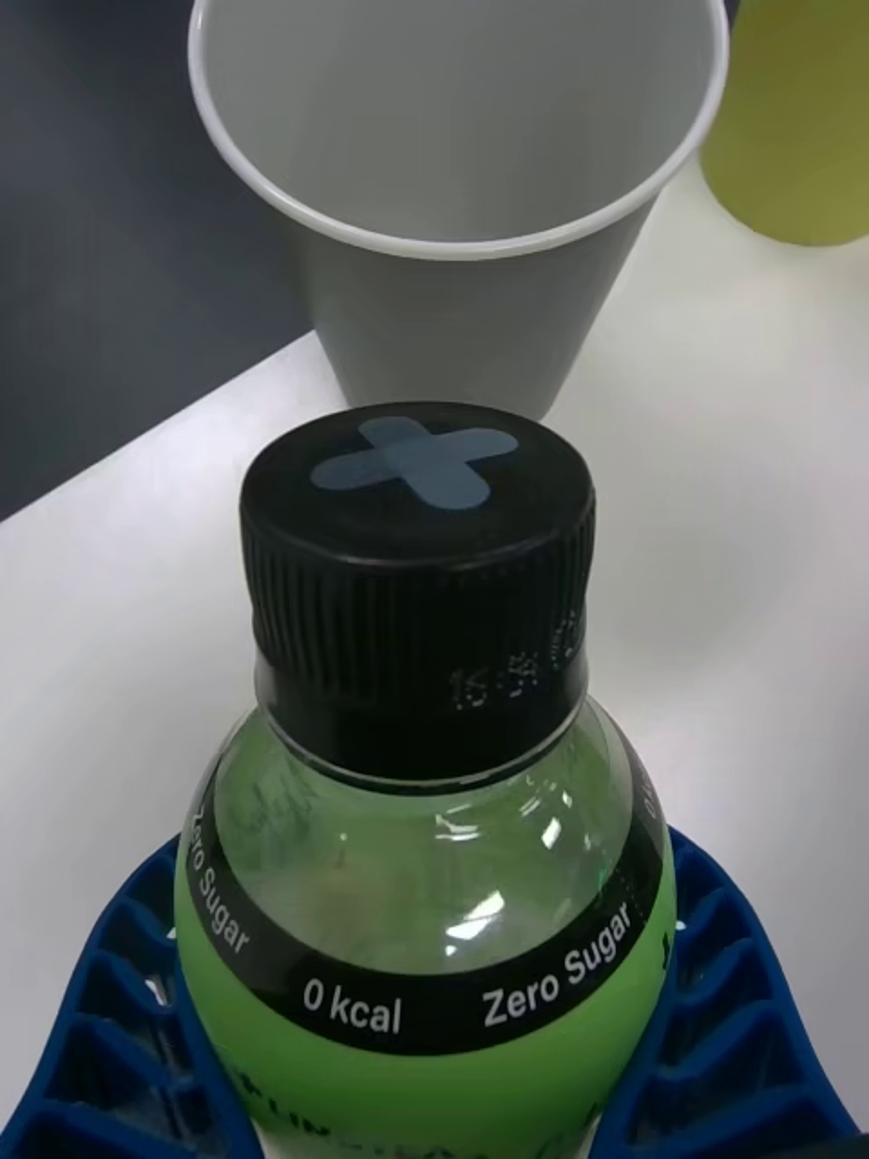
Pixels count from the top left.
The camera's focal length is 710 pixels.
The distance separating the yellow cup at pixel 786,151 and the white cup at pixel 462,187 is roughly 20.8 centimetres.
